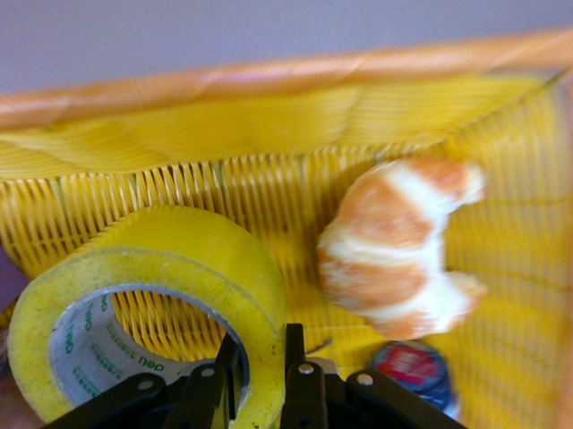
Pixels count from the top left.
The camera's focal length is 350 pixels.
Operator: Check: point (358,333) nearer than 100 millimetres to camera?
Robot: No.
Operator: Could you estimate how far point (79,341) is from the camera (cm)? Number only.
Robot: 15.0
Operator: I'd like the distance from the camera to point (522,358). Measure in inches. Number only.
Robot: 7.1
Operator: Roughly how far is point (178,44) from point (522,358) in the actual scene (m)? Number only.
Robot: 0.241
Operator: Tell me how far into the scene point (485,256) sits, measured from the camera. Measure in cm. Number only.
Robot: 17.8
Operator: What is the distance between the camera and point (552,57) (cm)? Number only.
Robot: 11.0
